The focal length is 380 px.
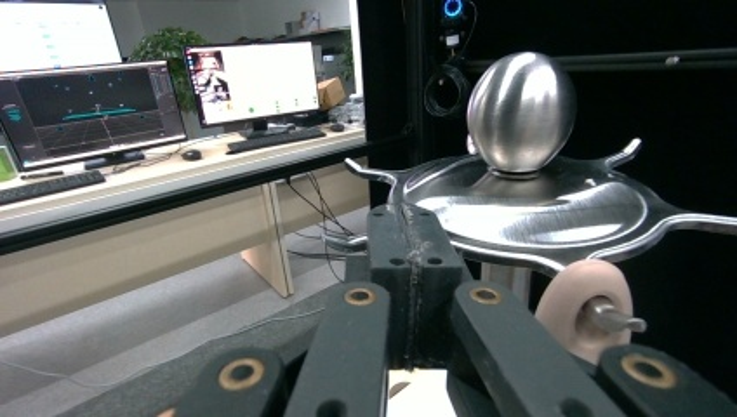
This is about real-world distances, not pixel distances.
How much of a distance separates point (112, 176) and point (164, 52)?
2920mm

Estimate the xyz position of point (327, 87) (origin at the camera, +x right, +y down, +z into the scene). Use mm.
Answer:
(-227, -675, 2099)

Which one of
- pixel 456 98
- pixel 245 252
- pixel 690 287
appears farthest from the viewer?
pixel 245 252

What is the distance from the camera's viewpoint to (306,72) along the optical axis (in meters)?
1.945

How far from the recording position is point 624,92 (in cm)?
96.4

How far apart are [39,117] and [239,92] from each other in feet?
2.503

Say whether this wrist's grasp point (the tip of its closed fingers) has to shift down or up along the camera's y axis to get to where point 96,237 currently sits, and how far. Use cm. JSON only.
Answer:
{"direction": "down", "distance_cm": 9.0}

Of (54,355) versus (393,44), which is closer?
(393,44)

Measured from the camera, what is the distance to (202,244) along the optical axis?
5.081 ft

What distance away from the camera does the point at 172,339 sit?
1.645m

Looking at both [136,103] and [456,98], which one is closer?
[456,98]

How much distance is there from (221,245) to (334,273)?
2.109 feet

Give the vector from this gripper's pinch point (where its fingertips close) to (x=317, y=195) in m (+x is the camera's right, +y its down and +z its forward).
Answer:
(-0.252, -0.071, 1.682)

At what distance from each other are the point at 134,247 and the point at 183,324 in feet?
1.728

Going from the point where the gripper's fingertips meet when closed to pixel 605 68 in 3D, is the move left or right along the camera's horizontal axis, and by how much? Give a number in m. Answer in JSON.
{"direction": "right", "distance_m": 0.591}

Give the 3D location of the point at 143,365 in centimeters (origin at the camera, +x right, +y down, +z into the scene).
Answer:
(-90.9, 63.4, 151.3)

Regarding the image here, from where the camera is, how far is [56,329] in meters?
1.753

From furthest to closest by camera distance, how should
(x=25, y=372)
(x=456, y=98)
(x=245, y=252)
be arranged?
(x=245, y=252) > (x=25, y=372) > (x=456, y=98)

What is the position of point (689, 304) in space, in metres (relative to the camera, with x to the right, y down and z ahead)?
(0.836, 0.250, 0.975)

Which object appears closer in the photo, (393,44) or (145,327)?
(393,44)

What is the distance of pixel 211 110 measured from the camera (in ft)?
5.748

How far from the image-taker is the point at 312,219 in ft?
6.062

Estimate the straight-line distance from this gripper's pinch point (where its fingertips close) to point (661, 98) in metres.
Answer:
1.097

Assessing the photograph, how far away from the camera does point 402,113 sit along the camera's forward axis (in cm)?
144.8

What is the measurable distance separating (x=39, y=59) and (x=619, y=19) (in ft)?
16.263

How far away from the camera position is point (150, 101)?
1.633m

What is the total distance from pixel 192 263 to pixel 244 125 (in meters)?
0.719
